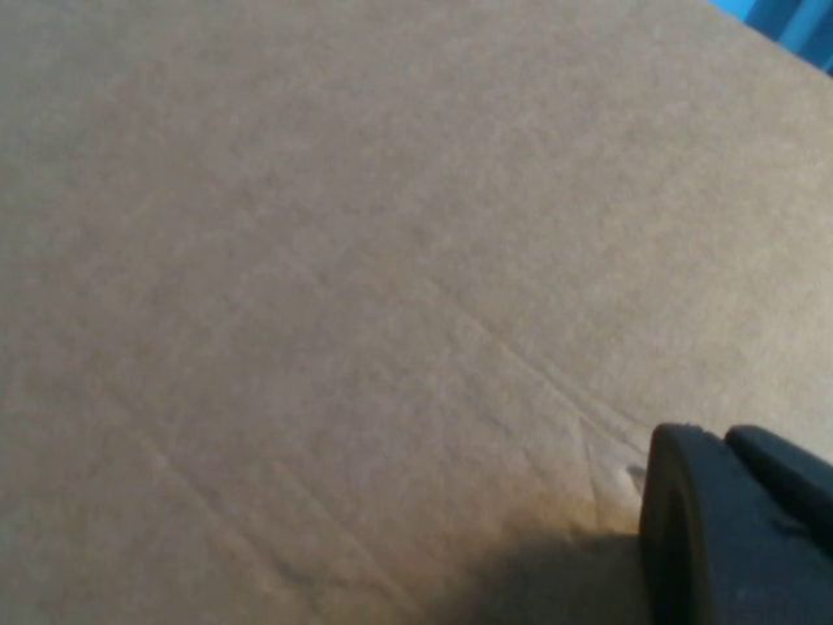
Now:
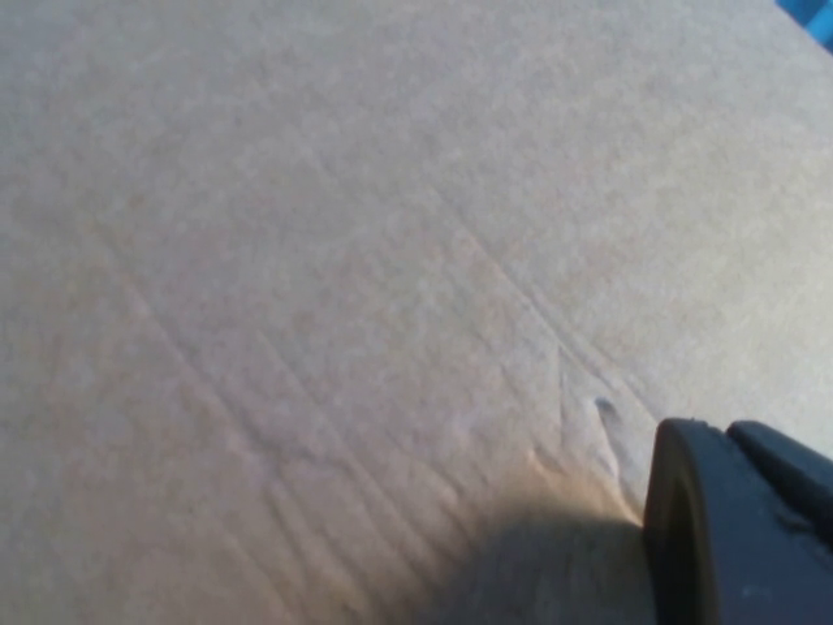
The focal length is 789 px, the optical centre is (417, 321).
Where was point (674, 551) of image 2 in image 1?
on the gripper
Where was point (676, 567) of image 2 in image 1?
on the gripper
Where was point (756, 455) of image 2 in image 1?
on the gripper
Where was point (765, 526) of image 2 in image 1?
on the gripper
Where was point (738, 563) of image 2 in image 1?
on the gripper
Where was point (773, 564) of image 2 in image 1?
on the gripper
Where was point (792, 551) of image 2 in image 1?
on the gripper
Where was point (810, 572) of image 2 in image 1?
on the gripper
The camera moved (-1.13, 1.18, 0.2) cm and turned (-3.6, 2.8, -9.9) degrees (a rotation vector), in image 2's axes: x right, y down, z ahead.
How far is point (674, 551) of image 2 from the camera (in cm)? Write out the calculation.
Same point in image 1: it moves with the camera, so can't triangulate
Depth by eye ≈ 10.4 cm
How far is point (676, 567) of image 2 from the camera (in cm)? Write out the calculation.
Same point in image 1: it moves with the camera, so can't triangulate
Depth by eye ≈ 10.3 cm
